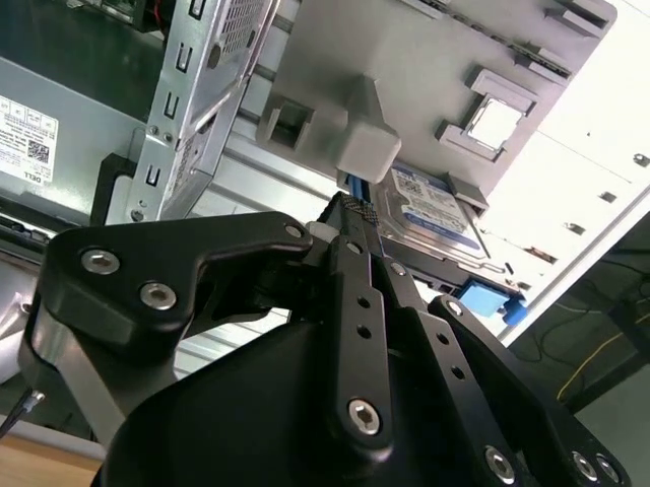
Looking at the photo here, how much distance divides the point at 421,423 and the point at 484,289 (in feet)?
0.600

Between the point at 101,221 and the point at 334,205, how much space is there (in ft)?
0.439

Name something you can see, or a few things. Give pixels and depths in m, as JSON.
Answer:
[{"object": "disk", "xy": [437, 214], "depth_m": 0.287}]

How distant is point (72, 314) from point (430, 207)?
25.9 centimetres

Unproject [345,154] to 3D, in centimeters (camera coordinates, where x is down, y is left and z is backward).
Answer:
(-4.6, -1.2, -21.5)

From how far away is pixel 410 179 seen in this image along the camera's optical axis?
33.0cm

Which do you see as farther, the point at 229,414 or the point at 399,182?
the point at 399,182

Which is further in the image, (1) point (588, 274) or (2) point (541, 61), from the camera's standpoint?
(1) point (588, 274)

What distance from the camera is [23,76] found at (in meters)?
0.187

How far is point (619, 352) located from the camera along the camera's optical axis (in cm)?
161.2

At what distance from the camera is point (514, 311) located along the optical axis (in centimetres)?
24.5

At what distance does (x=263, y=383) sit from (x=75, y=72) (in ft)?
1.071

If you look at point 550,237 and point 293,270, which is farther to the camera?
point 550,237

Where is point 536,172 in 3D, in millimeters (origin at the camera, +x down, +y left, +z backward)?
(-63, -197, -369)

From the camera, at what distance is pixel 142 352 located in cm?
6.8

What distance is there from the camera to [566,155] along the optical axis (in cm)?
36.0

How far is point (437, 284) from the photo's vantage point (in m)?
0.247

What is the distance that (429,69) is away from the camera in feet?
1.045
